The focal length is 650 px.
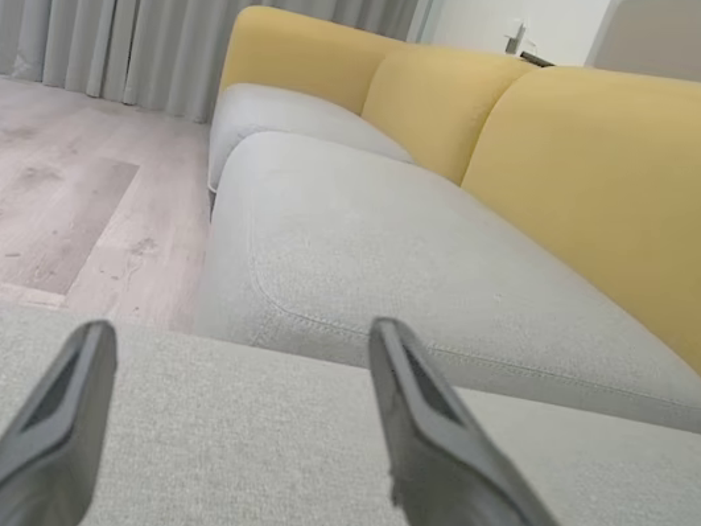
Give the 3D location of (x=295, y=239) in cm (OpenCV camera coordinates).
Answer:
(-6.7, -2.8, 77.1)

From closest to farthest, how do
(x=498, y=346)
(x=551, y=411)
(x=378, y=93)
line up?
(x=551, y=411)
(x=498, y=346)
(x=378, y=93)

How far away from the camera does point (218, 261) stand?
0.873 metres

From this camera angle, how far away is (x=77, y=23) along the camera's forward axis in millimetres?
3255

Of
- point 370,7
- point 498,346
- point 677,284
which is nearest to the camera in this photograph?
point 498,346

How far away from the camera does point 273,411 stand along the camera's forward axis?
14.03 inches

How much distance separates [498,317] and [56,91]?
3129mm

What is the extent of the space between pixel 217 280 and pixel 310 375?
0.413 metres

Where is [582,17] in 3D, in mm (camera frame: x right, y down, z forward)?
(651, -699, 1991)

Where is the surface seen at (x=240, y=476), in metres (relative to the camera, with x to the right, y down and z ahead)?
(-0.050, 0.098, 0.289)

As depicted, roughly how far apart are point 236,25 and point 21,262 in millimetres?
1837

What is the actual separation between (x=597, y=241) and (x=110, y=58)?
117.08 inches

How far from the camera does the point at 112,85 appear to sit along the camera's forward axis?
339.9cm

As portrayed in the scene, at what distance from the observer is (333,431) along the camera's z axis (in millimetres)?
353

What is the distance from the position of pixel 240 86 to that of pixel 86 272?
58.26 inches

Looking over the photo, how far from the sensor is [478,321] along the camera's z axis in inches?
27.43

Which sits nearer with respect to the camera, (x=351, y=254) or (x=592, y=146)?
(x=351, y=254)

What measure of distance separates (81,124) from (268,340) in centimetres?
237.7

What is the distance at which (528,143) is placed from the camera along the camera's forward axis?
1.482 m

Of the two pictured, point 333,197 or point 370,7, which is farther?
point 370,7

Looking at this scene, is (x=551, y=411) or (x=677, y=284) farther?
(x=677, y=284)

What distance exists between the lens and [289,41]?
8.992 ft

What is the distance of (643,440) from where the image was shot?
49.1cm
